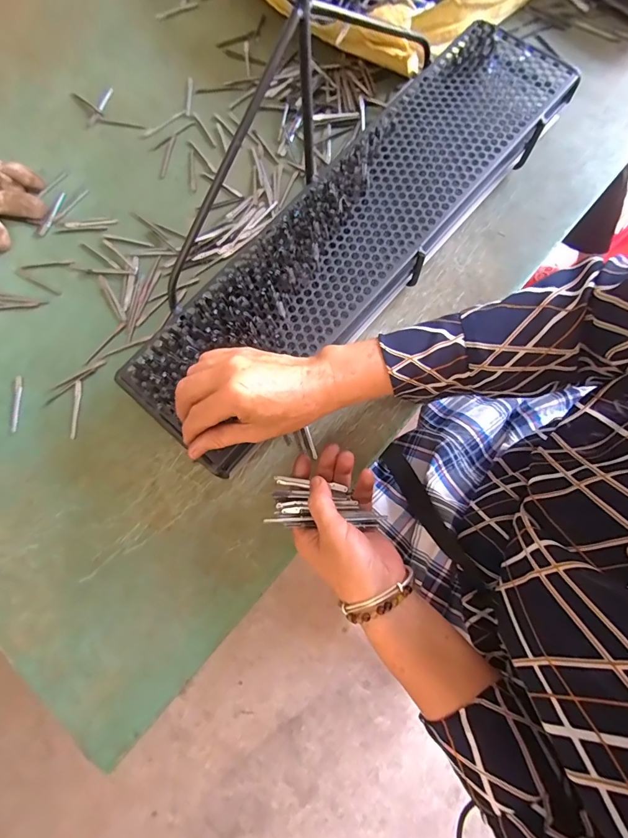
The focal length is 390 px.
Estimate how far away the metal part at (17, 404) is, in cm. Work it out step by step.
Edge pixels: (19, 375), (14, 433)
Physical size ≈ 6.5 cm
Size in pixels = √((19 - 14)² + (433 - 375)²) = 58 px
Distance = focal length · physical size / size in pixels = 390 · 6.5 / 58 = 43.7 cm
